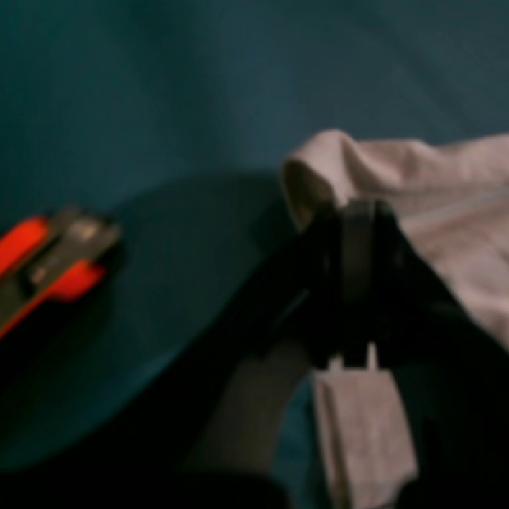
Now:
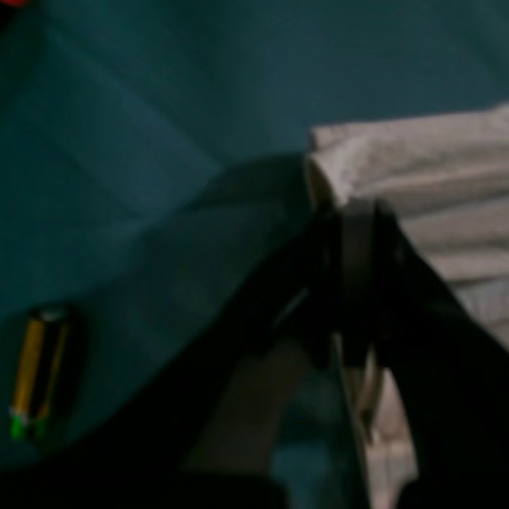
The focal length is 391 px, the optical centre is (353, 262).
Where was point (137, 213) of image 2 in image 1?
hidden
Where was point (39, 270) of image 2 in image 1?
hidden
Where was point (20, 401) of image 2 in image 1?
out of view
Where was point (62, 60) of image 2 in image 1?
[120, 319]
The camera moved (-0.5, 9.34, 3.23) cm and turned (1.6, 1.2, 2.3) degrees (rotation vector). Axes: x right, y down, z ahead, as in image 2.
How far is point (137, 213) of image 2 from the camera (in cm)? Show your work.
Match in image 1: hidden, so can't triangulate
Depth ≈ 13.5 cm
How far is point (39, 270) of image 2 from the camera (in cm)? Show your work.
Match in image 1: hidden, so can't triangulate
Depth ≈ 13.7 cm
